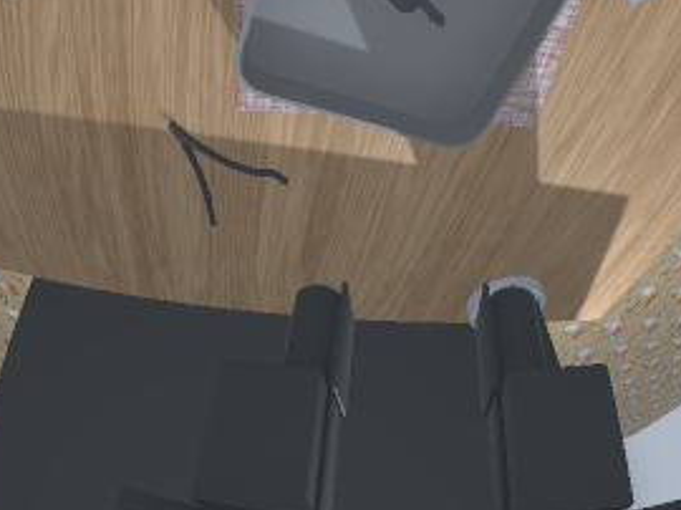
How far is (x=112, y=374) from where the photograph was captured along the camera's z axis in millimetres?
568

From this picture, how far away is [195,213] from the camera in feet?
1.25

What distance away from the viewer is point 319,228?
40.1cm

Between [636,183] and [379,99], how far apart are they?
0.886ft

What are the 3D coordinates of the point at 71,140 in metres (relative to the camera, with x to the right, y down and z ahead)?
(-0.215, -0.080, 0.317)

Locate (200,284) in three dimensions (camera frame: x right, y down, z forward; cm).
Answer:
(-14.2, 3.2, 46.1)

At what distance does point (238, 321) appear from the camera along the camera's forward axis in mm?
666

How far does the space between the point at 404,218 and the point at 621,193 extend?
0.701 feet

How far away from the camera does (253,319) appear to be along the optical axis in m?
0.67

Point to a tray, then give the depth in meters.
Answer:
[384,49], 0.267 meters

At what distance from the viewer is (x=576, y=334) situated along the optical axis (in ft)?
7.03

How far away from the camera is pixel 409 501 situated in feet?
1.77

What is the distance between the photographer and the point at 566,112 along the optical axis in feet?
1.02
